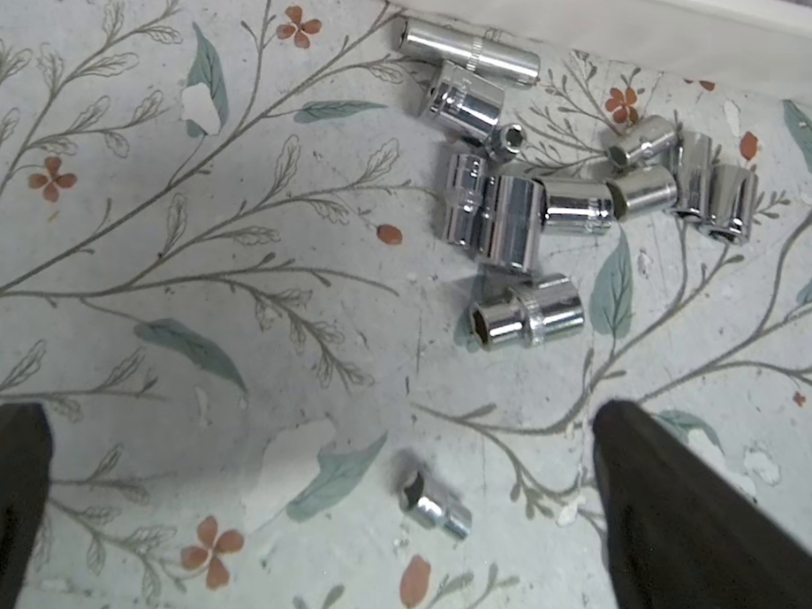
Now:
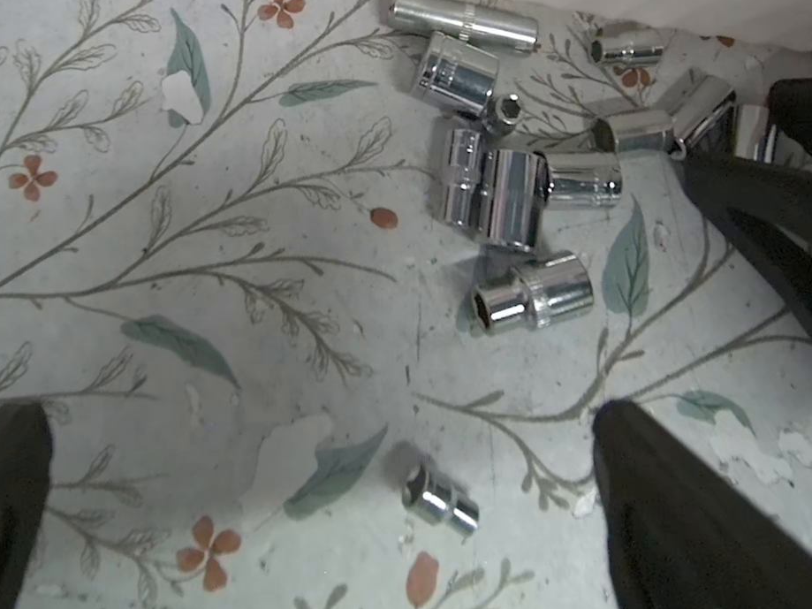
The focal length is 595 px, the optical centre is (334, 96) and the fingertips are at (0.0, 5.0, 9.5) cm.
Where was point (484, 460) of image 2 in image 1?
[477, 469]
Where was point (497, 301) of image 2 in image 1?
[496, 318]
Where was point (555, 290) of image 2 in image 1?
[549, 310]
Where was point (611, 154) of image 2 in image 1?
[604, 184]
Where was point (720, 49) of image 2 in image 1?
[702, 93]
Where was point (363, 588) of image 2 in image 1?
[359, 589]
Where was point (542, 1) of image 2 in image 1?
[542, 38]
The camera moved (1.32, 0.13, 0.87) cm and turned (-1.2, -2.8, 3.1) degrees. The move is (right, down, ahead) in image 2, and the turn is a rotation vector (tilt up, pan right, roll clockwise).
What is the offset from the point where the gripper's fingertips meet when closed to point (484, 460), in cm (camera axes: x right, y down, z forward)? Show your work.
In image 1: (477, 469)
Lens distortion: small
Corrected for the turn = (477, 469) rotated by (1.2, 2.8, -3.1) degrees = (526, 448)
Disparity in x = 526 - 484 = 42 px
Pixels from centre = 526 - 334 = 192 px
Depth = (focal length * move right - pixels from centre * move ahead) / disparity = (595 * 1.32 - 192 * 0.87) / 42 = (785.4 - 167.04) / 42 = 618.36 / 42 = 14.7 cm
Right of the camera ~ 3.7 cm
Down from the camera ~ 8.5 cm
Offset = (right, down, depth) - fingertips = (3.7, 8.5, 14.7) - (0.0, 5.0, 9.5) = (3.7, 3.5, 5.2) cm
If I closed now, would that point be between the fingertips? no
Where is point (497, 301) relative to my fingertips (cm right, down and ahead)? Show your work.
In image 1: (496, 318)
Lens distortion: small
Corrected for the turn = (496, 318) rotated by (1.2, 2.8, -3.1) degrees = (538, 297)
Disparity in x = 538 - 497 = 41 px
Pixels from centre = 538 - 334 = 204 px
Depth = (focal length * move right - pixels from centre * move ahead) / disparity = (595 * 1.32 - 204 * 0.87) / 41 = (785.4 - 177.48) / 41 = 607.92 / 41 = 14.8 cm
Right of the camera ~ 4.1 cm
Down from the camera ~ 4.8 cm
Offset = (right, down, depth) - fingertips = (4.1, 4.8, 14.8) - (0.0, 5.0, 9.5) = (4.1, -0.2, 5.3) cm
If I closed now, would that point be between the fingertips? no
